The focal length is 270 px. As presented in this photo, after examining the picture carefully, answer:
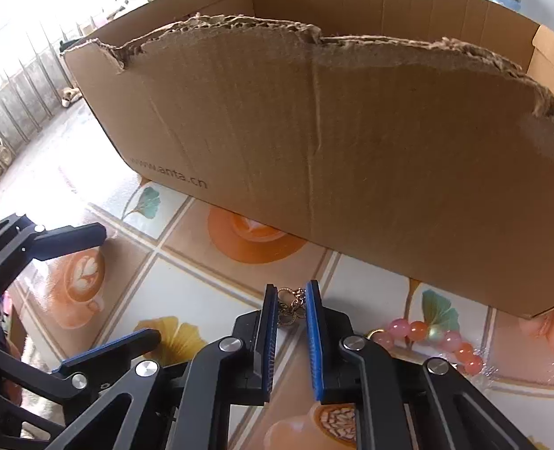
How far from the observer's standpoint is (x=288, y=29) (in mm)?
53

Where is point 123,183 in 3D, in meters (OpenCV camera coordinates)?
(-0.122, -0.033, 0.192)

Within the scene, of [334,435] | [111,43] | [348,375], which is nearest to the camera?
[348,375]

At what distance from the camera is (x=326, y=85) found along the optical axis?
2.48 inches

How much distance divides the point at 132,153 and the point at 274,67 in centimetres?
13.8

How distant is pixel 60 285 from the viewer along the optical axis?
147 millimetres

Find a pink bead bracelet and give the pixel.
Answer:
(434,340)

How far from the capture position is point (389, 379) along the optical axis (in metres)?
0.060

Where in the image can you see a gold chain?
(292,310)

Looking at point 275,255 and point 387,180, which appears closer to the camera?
point 387,180

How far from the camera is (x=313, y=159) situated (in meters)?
0.090

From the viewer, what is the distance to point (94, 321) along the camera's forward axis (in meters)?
0.132

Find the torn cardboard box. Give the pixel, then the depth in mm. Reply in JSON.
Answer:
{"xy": [359, 163], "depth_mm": 81}

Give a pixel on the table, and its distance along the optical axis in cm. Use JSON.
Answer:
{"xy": [212, 282], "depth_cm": 13.9}

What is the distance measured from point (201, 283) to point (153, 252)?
0.040 meters

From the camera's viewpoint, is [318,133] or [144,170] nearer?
[318,133]

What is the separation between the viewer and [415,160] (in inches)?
2.70

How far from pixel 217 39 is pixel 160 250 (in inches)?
4.91

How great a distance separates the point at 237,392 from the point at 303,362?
0.053 meters

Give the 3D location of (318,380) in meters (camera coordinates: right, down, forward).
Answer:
(0.012, 0.045, 0.070)

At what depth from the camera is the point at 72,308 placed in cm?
13.7
